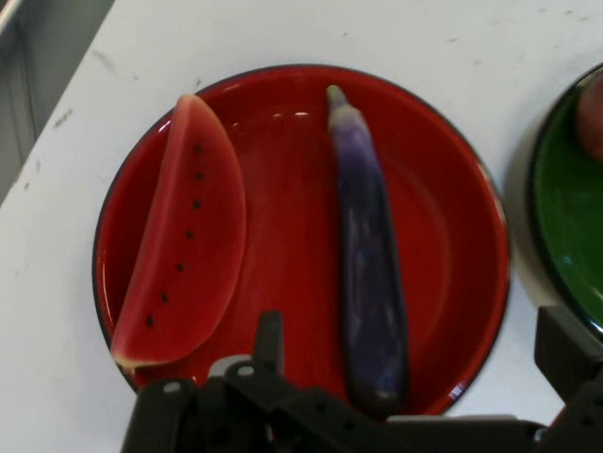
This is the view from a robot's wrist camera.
<question>If this photo were printed mirror-reversed across a two-page spread, which page would the red plate located at [444, 198] be on, left or right?</question>
<answer>left</answer>
<question>To drag the red plate located at [444, 198] away from the centre of the photo, which way should it be pulled, right or left?</question>
<answer>right</answer>
